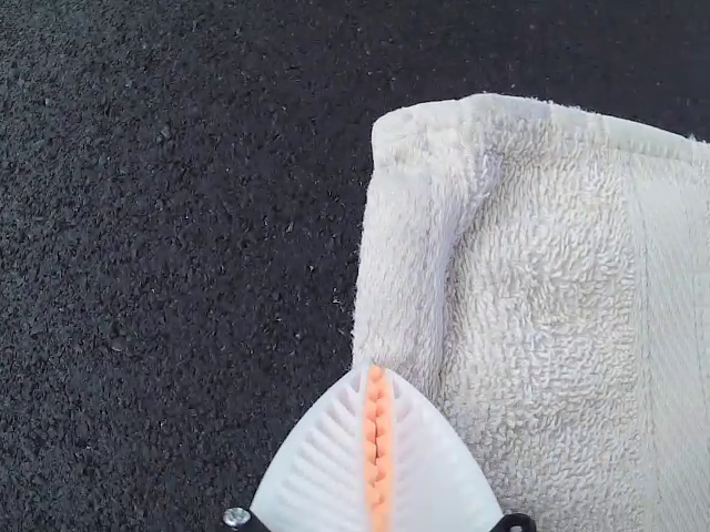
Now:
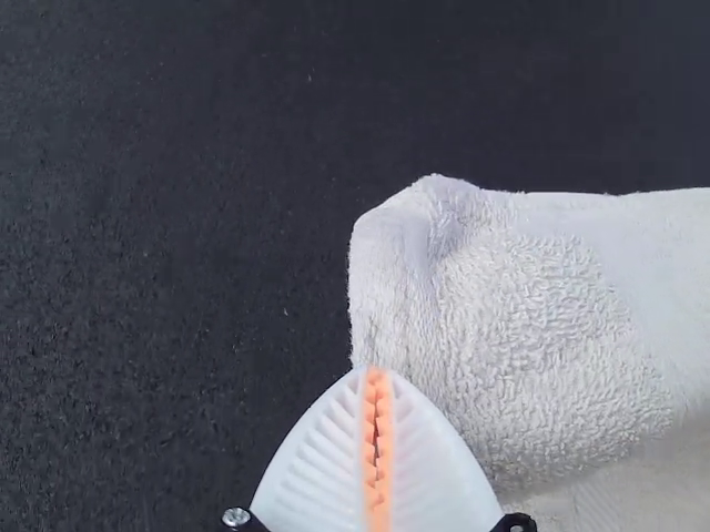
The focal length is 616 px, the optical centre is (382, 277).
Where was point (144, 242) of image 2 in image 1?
out of view
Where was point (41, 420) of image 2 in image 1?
out of view
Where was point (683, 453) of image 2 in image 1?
out of view
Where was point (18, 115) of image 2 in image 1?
out of view
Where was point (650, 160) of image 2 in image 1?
out of view
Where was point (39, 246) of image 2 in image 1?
out of view
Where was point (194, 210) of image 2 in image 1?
out of view
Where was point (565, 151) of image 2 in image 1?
out of view
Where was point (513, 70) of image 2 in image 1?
out of view
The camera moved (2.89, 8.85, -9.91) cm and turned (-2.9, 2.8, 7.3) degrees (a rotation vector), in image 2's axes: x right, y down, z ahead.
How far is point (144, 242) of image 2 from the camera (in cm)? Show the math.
In image 1: out of view, so can't triangulate
Estimated depth: about 19.4 cm
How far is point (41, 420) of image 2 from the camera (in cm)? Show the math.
In image 1: out of view, so can't triangulate
Estimated depth: about 17.5 cm
